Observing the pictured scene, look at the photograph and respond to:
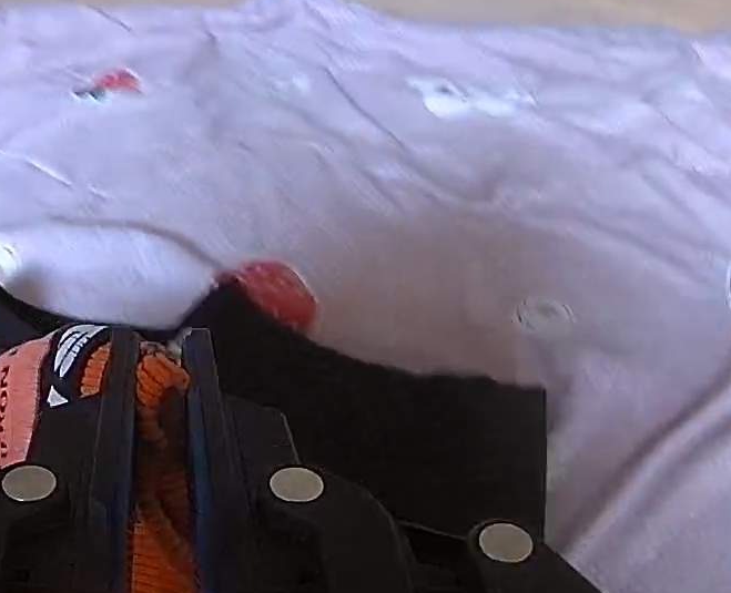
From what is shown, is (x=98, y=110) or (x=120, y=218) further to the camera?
(x=98, y=110)

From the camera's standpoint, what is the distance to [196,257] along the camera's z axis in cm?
35.4

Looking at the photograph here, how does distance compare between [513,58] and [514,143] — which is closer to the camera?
[514,143]

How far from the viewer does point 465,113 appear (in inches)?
18.85

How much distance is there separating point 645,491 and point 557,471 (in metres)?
0.04

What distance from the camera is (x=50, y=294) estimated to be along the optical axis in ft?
1.09

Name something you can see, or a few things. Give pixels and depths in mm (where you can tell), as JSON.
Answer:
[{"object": "lilac strawberry sheet", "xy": [277, 142], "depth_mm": 446}, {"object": "salmon-pink waistband", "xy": [11, 408]}]

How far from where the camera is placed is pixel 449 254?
38.1 cm

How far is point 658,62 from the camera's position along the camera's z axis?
22.05 inches

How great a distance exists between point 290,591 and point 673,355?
306mm

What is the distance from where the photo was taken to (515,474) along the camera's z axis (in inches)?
10.26

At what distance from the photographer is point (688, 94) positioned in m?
0.52

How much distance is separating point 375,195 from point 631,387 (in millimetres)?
195

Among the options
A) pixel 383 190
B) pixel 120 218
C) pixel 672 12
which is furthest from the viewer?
pixel 672 12

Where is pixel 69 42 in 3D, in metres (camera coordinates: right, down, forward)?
(-0.258, -0.225, 0.532)

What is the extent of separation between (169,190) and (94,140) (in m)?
0.08

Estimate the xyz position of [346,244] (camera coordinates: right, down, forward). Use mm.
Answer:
(-11, -29, 380)

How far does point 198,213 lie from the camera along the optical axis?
1.270 ft
